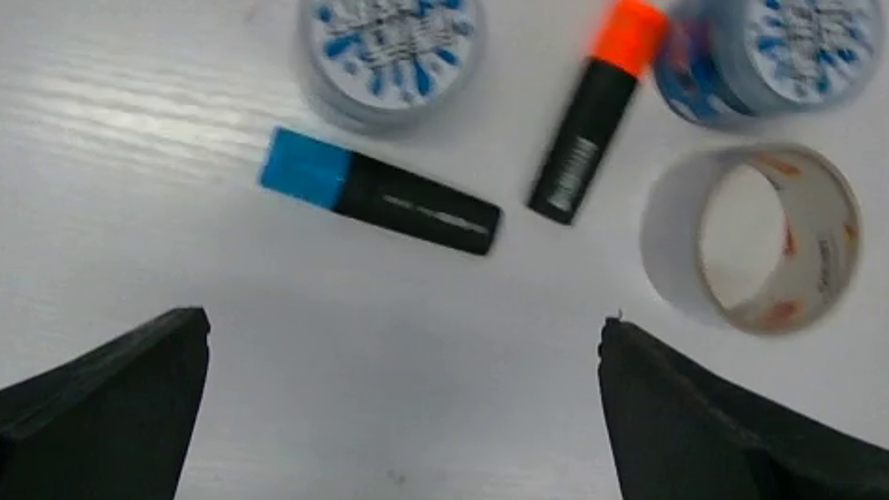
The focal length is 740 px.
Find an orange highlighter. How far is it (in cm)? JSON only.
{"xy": [630, 38], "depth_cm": 32.7}
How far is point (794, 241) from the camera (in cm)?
36.3
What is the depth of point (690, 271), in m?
0.32
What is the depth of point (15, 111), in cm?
29.1
